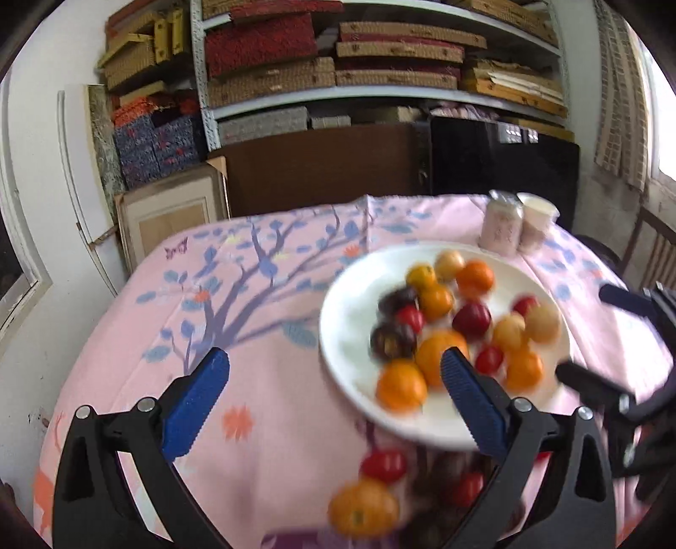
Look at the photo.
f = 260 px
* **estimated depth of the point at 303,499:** 13.2 centimeters
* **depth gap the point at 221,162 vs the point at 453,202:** 43.1 centimeters
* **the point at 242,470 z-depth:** 15.0 centimeters
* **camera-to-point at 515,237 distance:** 32.1 centimeters
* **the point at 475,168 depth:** 92.1 centimeters
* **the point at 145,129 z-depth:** 88.7 centimeters
